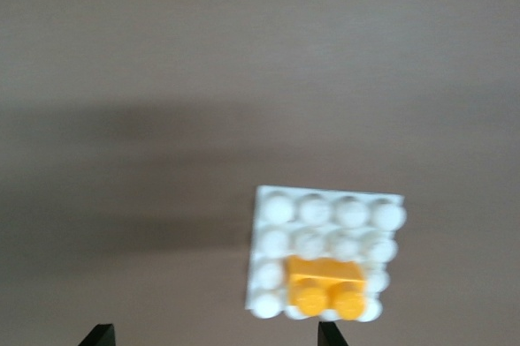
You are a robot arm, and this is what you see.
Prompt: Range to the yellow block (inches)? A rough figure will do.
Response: 11 inches.

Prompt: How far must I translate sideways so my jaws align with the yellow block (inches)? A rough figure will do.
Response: Right by 3 inches.

